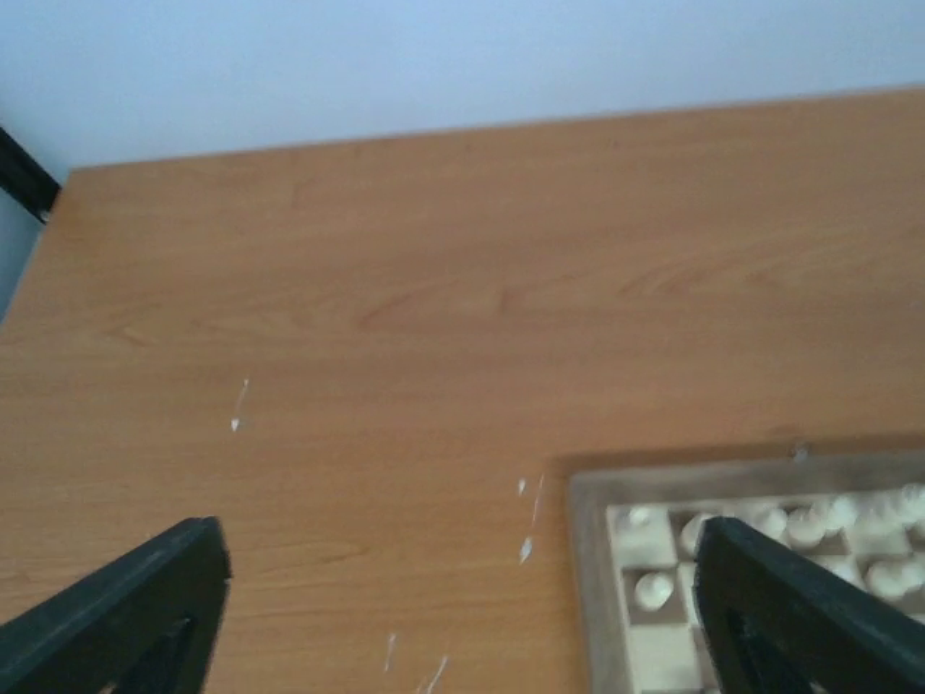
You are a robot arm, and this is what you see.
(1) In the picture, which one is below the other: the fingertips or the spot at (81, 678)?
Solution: the spot at (81, 678)
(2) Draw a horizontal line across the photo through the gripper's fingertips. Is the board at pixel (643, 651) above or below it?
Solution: below
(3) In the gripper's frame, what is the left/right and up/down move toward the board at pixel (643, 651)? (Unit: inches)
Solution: right by 3.7 in, then down by 7.5 in
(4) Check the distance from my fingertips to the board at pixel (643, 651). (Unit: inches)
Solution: 9.7 in
